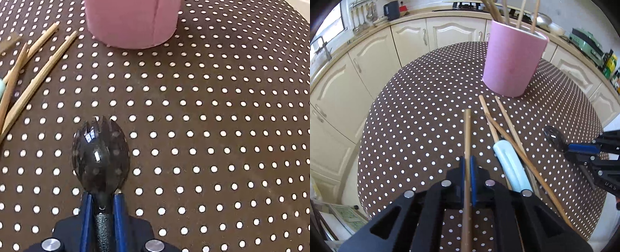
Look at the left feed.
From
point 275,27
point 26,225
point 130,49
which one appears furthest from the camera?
point 275,27

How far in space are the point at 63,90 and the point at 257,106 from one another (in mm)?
152

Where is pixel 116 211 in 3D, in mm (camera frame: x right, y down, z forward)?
(-17, 39, 103)

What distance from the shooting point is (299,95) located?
7.58 inches

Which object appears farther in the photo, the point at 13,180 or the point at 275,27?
the point at 275,27

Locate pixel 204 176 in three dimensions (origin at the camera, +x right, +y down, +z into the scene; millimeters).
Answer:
(32, 32, 147)

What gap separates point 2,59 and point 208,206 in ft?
0.677

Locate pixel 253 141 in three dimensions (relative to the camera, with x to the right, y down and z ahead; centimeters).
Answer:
(7.3, 1.0, 16.4)

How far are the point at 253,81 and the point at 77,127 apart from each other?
5.85 inches

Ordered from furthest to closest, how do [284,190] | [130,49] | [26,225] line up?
1. [130,49]
2. [284,190]
3. [26,225]

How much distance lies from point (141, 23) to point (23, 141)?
4.86 inches

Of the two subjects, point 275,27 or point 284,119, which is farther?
point 275,27

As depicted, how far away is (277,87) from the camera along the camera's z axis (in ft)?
0.633

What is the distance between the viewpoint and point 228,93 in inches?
7.12

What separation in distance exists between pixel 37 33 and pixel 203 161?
186 mm

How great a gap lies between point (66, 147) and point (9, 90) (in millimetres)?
68

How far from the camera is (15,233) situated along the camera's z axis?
11.4cm

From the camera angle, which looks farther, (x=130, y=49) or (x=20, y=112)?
(x=130, y=49)

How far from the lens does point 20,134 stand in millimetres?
145

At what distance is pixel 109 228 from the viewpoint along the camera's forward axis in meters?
0.112

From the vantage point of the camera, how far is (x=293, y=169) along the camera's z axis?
0.514 ft

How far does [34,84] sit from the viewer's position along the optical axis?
16.0cm

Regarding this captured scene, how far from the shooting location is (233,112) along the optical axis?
17.3 cm
